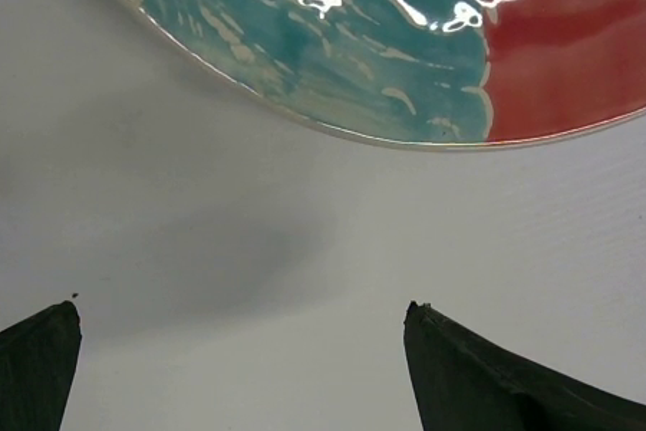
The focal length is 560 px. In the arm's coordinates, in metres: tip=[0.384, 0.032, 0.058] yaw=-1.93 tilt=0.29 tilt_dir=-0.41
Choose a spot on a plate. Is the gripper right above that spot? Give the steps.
Plate: pixel (395, 23)
Where the gripper would land: (241, 224)
Gap right in the picture ~ 0.040 m
Gap up in the picture ~ 0.067 m
Picture right, in the arm's axes = (cos(yaw), sin(yaw)) = (cos(-1.93), sin(-1.93)) = (-0.352, -0.936)
Picture up, in the arm's axes = (-sin(yaw), cos(yaw)) = (0.936, -0.352)
Move = gap right * picture right + gap up * picture up = 0.040 * (-0.352, -0.936) + 0.067 * (0.936, -0.352) = (0.049, -0.061) m
New position = tip + move = (0.384, 0.032) + (0.049, -0.061) = (0.433, -0.029) m
Length of the move = sqrt(0.049**2 + (-0.061)**2) = 0.078 m
Lined up (within 0.02 m)? 0.078 >= 0.02, so no
